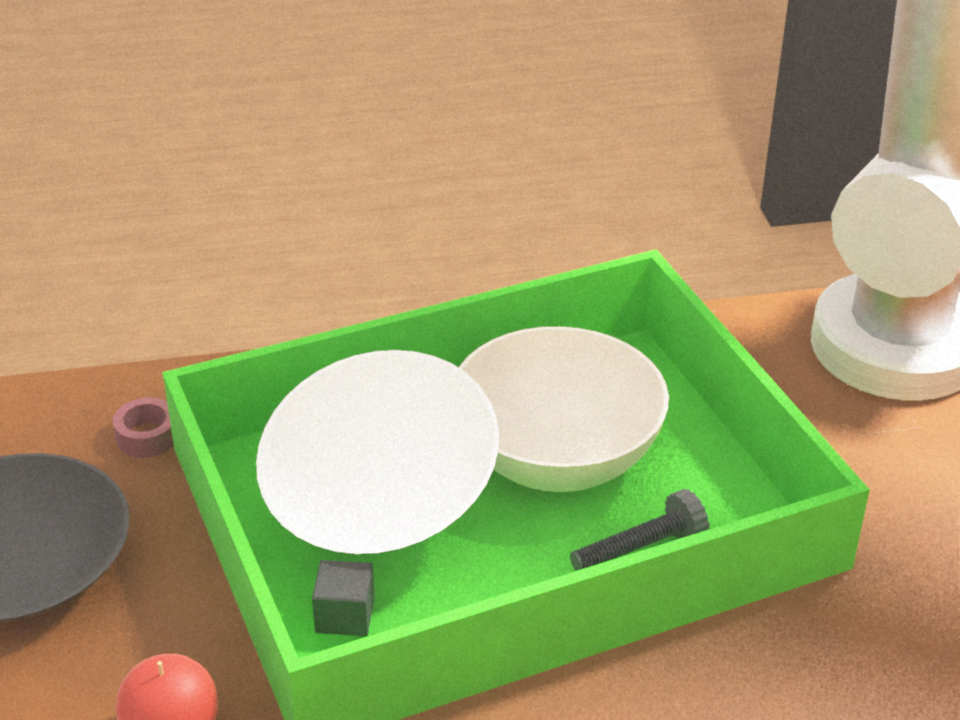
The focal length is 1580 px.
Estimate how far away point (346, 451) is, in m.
1.120
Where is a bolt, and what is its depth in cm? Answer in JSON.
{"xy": [674, 522], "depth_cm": 108.7}
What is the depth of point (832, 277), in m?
2.832
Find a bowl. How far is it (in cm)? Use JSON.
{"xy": [377, 451], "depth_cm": 111.6}
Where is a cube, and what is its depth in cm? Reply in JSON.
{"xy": [343, 598], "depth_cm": 101.7}
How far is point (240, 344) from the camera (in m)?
2.675
